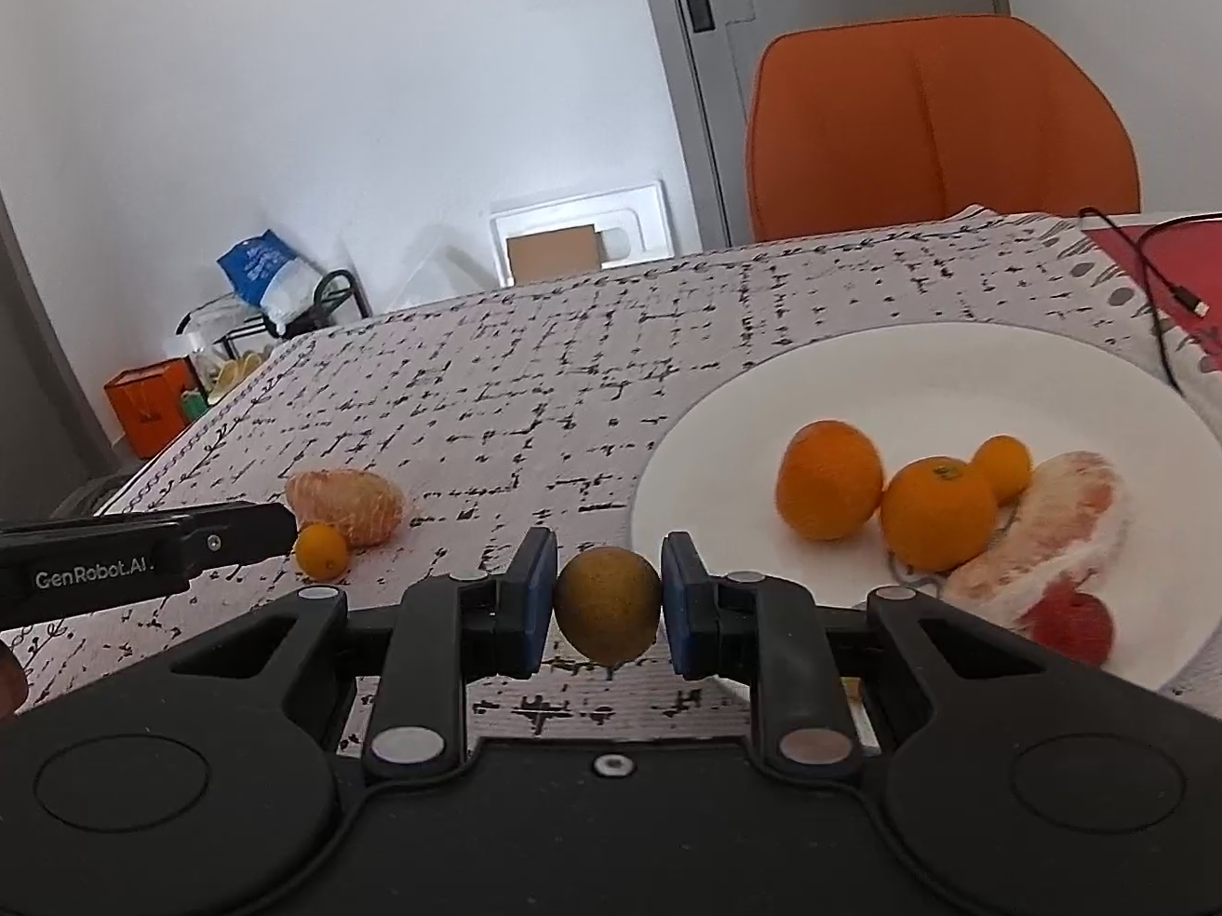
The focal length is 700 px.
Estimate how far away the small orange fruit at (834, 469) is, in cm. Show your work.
Physical span ≈ 4.0 cm
Edges: (807, 538), (852, 426)
Apparent span = √((852 − 807)² + (538 − 426)²) = 121 px
Distance from the camera = focal length × physical span / apparent span = 700 × 4.0 / 121 = 23.1 cm
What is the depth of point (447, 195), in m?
1.810
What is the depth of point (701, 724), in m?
0.185
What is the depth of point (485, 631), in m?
0.092
